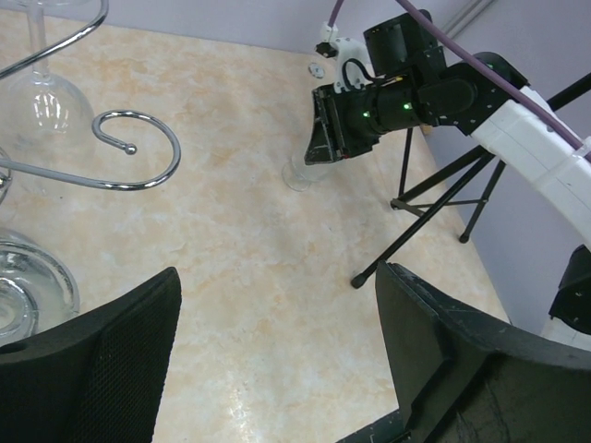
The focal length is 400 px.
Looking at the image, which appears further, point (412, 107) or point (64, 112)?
point (64, 112)

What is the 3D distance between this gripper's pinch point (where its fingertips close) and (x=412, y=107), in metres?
0.351

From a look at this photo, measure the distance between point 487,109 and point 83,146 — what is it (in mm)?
496

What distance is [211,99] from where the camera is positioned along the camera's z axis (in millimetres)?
681

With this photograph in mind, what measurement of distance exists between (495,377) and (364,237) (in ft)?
2.182

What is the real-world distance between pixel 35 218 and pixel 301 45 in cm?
61.7

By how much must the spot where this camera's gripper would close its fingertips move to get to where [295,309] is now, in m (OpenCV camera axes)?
(0.003, 0.112, 0.447)

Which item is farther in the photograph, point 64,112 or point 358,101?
point 64,112

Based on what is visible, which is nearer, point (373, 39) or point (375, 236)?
point (373, 39)

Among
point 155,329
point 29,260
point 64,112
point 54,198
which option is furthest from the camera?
point 64,112

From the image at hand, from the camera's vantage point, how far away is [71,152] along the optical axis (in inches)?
20.51

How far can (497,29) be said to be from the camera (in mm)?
863

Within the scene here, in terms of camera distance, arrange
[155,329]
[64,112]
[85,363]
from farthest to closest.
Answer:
[64,112] → [155,329] → [85,363]

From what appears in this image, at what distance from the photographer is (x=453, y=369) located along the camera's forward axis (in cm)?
8.6

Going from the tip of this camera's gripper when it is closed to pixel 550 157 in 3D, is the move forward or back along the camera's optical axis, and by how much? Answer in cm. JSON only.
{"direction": "forward", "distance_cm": 23.4}

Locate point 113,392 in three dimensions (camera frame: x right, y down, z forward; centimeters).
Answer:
(-4.0, 3.7, 8.5)

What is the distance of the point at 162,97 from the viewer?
0.630m

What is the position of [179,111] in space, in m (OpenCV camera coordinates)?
(-0.187, -0.178, 0.637)

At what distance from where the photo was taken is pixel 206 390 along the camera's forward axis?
488 millimetres

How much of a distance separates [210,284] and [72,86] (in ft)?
1.134

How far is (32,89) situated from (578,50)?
0.923 meters

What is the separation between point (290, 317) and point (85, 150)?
1.212ft

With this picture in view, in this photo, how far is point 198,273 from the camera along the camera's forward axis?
0.543 meters

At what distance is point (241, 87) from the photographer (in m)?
0.726

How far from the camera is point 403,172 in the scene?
75.5cm

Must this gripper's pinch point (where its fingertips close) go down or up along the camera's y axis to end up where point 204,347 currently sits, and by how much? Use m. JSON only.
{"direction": "down", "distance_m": 0.142}

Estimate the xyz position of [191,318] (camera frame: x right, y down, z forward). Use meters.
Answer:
(-0.135, 0.126, 0.514)
